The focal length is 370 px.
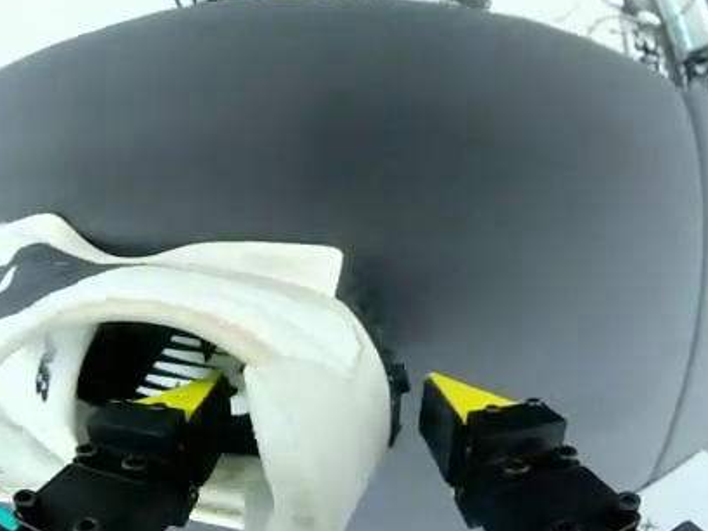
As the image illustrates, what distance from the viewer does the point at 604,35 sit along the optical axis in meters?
0.897

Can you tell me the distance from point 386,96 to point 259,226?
8.4cm

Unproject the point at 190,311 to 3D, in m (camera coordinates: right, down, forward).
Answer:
(-0.041, 0.012, 0.085)

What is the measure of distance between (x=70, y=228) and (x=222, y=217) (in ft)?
0.291

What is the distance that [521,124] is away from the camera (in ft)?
0.531

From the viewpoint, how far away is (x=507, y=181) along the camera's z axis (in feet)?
0.540

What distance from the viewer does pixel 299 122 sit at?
155 millimetres

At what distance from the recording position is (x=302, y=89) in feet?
0.503

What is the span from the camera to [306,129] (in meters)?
0.156

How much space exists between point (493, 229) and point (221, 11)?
6.94 inches

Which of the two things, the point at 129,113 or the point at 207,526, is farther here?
the point at 207,526

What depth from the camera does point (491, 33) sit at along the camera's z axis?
0.509 feet

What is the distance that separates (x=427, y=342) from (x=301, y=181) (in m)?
0.096

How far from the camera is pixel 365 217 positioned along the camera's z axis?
0.533 feet

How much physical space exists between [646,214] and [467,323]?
140 mm

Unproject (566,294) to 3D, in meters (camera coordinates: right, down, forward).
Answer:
(0.115, 0.017, 0.174)

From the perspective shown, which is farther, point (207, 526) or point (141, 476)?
point (207, 526)

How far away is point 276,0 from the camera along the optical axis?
0.146 meters

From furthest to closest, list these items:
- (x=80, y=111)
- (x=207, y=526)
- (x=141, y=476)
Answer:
1. (x=207, y=526)
2. (x=80, y=111)
3. (x=141, y=476)

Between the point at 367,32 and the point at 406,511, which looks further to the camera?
the point at 406,511

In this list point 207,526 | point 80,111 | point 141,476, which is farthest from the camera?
point 207,526

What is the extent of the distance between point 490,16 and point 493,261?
132 mm

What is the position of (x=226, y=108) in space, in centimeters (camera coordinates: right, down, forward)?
(-5.9, -7.3, 15.2)
